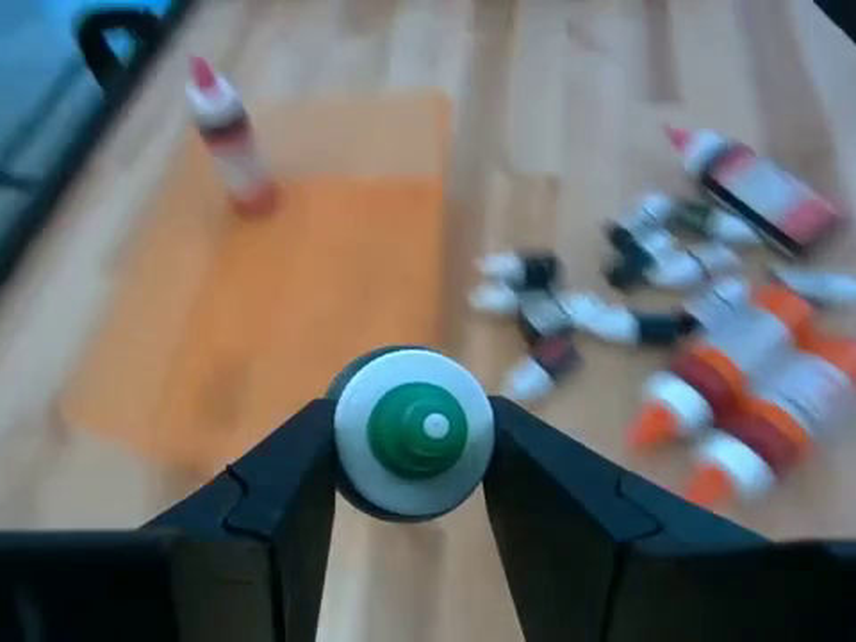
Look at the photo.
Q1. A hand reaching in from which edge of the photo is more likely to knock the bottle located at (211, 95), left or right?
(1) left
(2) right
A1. 1

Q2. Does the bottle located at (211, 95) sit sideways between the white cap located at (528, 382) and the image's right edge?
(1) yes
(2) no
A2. 2

